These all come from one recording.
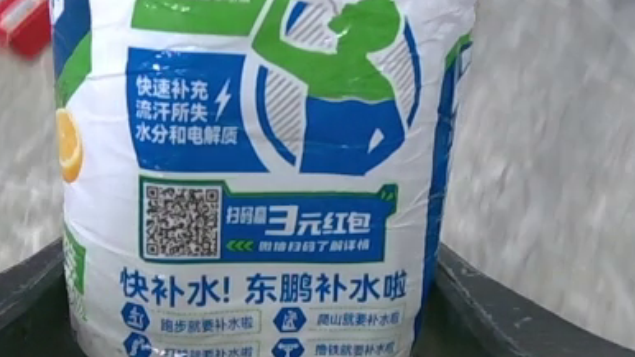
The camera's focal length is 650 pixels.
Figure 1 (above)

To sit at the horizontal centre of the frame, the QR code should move right.
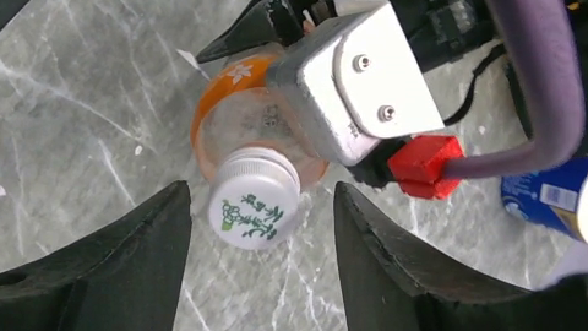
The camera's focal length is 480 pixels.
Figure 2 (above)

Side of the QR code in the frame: right.
